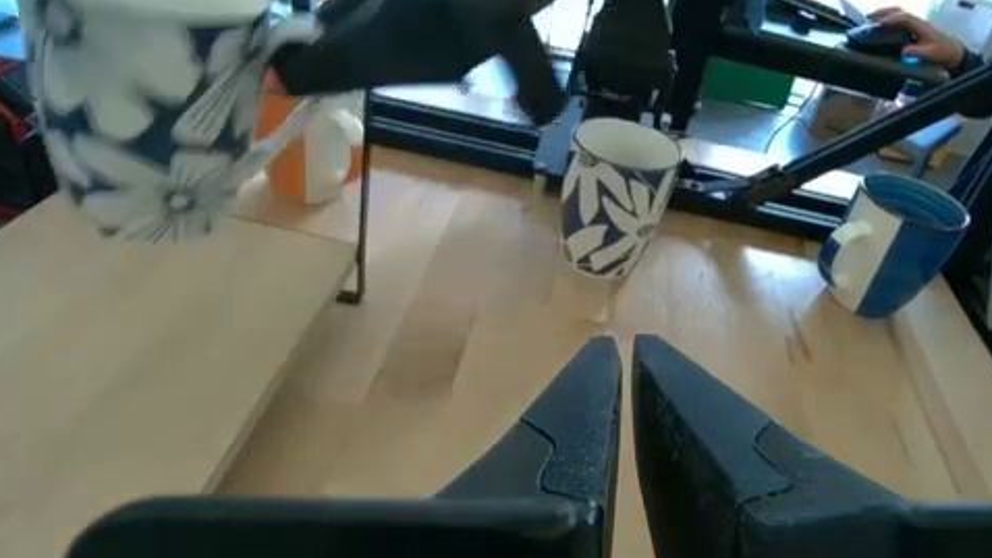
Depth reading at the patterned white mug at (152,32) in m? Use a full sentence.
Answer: The distance from the camera to the patterned white mug at (152,32) is 0.229 m.
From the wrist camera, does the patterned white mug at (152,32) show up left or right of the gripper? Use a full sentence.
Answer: To reach the patterned white mug at (152,32), the hand has to go left.
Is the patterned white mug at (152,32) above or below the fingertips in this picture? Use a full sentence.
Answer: The patterned white mug at (152,32) appears above the fingertips in the picture.
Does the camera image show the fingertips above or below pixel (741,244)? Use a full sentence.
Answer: The fingertips appear below pixel (741,244) in the camera image.
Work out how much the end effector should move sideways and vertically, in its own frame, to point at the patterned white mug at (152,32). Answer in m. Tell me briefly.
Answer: You'd move 0.150 m left and 0.046 m up.
